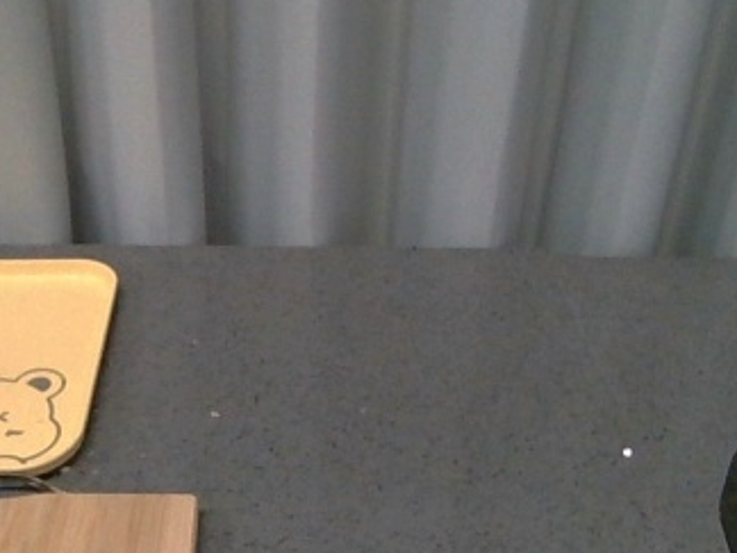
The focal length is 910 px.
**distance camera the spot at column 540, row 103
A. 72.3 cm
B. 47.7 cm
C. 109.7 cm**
A.

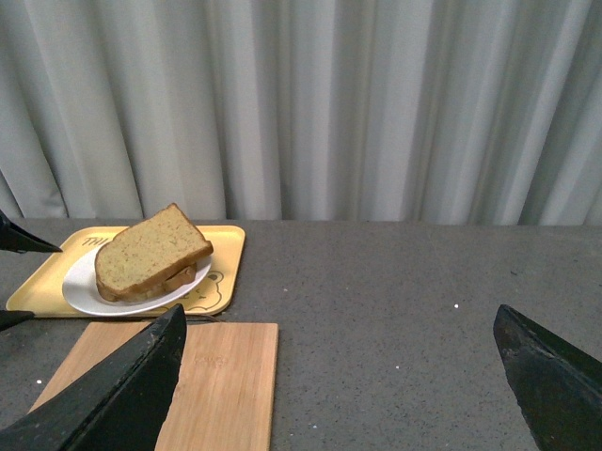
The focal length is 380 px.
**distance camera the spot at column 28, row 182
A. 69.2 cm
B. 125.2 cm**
A.

